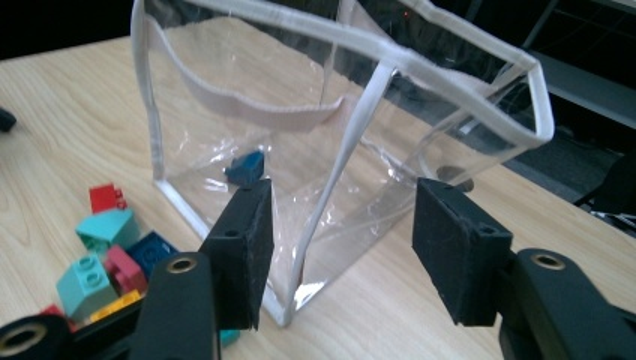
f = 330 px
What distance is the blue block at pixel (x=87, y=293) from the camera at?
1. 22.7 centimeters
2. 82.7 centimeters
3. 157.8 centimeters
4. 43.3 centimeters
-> 1
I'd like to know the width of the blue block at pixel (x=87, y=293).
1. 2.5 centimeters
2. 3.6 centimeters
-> 2
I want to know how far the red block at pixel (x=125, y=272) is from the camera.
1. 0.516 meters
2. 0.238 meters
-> 2
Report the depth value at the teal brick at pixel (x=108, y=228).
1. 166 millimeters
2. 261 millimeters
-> 2
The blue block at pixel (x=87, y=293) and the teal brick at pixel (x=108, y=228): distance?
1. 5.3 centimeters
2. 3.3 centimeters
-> 1
